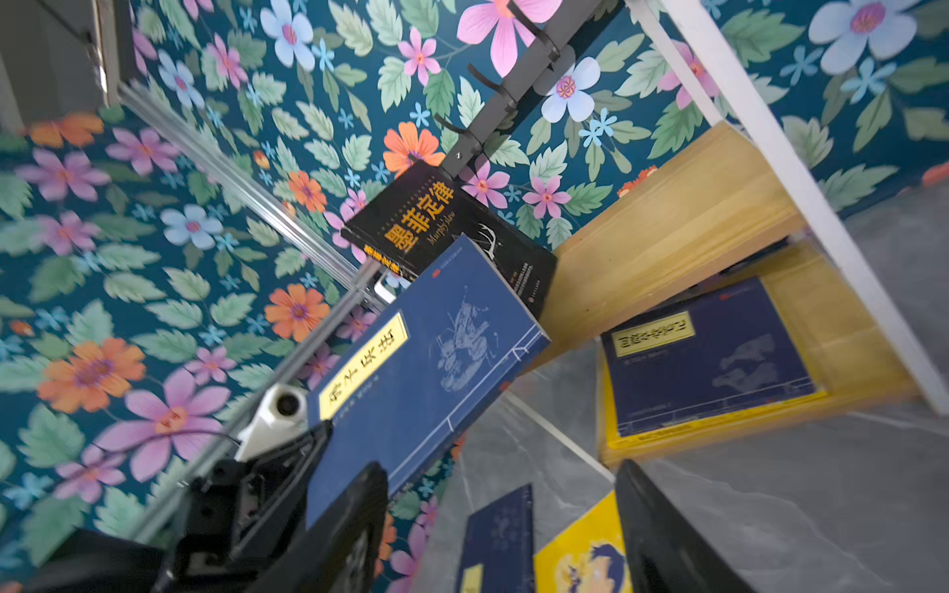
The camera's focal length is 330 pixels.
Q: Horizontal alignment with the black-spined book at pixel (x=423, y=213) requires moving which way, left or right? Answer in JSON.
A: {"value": "left"}
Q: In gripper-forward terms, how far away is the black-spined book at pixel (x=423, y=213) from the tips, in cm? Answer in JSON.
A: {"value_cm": 30.3}
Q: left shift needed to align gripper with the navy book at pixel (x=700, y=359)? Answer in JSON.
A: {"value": false}
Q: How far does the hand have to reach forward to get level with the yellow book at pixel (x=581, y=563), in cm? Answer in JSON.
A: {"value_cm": 13.7}
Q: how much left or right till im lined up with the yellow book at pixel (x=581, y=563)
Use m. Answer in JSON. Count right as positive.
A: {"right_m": 0.096}
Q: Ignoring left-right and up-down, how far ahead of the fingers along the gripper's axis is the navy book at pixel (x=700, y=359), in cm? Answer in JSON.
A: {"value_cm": 21.6}
